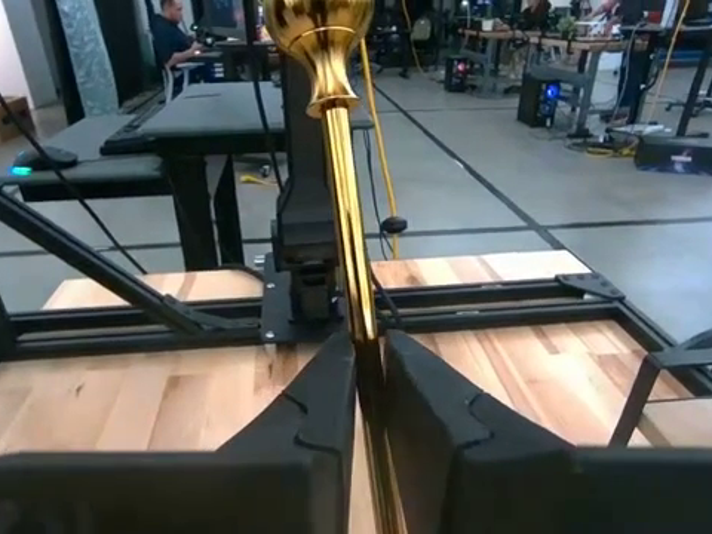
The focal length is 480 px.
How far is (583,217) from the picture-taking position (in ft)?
9.986

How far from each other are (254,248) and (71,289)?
1.894 meters

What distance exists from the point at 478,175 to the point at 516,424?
3878 millimetres

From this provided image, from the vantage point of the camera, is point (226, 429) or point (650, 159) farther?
point (650, 159)

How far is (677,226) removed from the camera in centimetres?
292.6

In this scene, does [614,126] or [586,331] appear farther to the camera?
[614,126]

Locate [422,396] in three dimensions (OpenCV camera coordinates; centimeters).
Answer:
(1.0, 2.0, 7.6)

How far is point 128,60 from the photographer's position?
4700mm

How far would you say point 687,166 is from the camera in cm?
372.2

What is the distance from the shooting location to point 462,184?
356.5cm

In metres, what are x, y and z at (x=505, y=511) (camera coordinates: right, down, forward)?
(0.016, 0.026, 0.051)

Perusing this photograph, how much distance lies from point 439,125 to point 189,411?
5.070 metres

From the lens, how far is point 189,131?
0.899 m

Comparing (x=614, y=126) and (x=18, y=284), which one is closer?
(x=18, y=284)

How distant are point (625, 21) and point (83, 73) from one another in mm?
4793

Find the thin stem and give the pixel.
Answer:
(350,318)

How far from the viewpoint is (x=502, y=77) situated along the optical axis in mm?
6056

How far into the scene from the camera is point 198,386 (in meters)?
0.488
